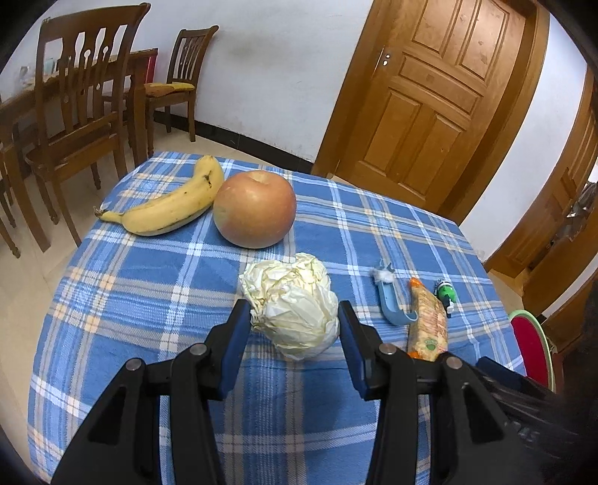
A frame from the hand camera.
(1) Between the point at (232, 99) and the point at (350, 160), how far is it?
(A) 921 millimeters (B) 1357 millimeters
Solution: A
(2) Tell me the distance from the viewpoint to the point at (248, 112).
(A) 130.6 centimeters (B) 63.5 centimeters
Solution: A
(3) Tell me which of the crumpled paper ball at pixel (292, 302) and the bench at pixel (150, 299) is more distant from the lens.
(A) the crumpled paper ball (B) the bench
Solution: B
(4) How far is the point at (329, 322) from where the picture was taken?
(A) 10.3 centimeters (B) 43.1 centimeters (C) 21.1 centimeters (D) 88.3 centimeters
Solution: A
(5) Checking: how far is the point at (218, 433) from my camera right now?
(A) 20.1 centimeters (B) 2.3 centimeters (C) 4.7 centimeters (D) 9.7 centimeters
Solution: D
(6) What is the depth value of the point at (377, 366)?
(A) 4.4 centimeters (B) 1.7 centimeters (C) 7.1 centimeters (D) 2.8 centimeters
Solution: C
